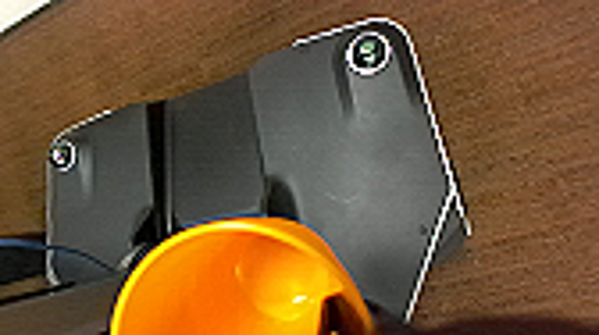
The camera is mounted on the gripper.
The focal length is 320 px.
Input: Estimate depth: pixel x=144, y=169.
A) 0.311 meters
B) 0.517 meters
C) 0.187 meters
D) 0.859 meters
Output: B) 0.517 meters
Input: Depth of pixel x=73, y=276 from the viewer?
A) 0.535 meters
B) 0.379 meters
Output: A) 0.535 meters
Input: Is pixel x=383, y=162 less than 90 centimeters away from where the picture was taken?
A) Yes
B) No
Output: A) Yes
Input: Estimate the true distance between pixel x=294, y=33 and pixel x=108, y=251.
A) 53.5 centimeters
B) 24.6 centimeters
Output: A) 53.5 centimeters
